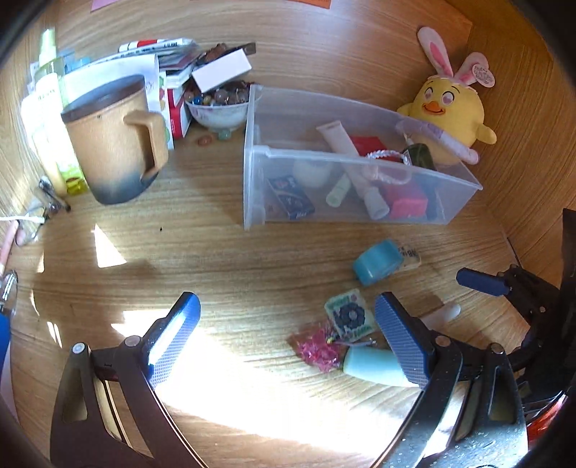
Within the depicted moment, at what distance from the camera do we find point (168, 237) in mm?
170

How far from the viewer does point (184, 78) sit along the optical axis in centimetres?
20.2

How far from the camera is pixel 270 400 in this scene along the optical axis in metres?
0.108

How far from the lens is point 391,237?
0.682 feet

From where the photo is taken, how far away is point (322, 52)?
0.270 meters

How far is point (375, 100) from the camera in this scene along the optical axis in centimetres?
35.5

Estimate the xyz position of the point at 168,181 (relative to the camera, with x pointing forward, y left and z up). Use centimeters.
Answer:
(21.1, 13.0, 5.6)

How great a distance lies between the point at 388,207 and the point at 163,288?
207 millimetres

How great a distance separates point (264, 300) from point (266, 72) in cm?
33.6

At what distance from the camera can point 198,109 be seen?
0.761 ft

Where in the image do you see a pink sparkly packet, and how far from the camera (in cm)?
(319, 347), 13.0 cm

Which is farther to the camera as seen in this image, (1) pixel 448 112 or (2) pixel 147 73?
(1) pixel 448 112

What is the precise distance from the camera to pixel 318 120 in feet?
0.873

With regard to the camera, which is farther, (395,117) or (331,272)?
(395,117)

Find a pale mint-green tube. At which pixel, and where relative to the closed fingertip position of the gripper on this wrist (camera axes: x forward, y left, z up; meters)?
[373,367], offset (-0.016, -0.055, -0.051)

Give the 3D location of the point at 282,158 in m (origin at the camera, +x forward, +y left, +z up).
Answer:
(0.135, 0.003, 0.047)

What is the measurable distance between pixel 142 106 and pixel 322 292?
22.2 centimetres

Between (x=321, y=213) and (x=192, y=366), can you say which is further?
(x=321, y=213)

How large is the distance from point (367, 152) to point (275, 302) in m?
0.213
